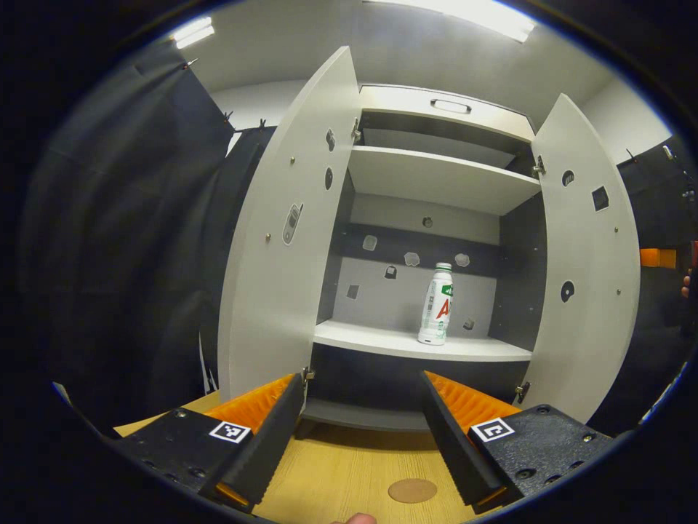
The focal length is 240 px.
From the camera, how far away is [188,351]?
0.696 metres

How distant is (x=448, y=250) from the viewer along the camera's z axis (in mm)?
660

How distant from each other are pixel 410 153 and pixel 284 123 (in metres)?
0.340

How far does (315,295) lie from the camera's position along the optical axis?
15.02 inches

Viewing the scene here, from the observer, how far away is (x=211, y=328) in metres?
0.843

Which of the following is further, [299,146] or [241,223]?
[299,146]

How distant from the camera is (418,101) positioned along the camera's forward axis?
1.487 feet

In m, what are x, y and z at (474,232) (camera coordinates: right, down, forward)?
(0.397, -0.108, 0.657)

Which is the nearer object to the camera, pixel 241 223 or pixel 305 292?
pixel 241 223

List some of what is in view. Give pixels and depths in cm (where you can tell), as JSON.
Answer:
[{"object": "white bottle", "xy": [436, 304], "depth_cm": 46.2}, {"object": "round brown coaster", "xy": [412, 490]}, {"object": "wooden table", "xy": [349, 466]}]

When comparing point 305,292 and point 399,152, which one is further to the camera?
point 399,152

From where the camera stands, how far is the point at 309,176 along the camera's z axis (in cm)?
28.0

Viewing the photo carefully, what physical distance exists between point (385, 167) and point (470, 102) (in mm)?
350

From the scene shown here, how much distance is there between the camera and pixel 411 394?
19.82 inches

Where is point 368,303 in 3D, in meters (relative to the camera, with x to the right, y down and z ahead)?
(0.059, 0.141, 0.677)

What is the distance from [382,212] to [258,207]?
553 millimetres

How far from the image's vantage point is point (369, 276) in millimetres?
682

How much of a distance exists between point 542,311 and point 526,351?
0.367 feet
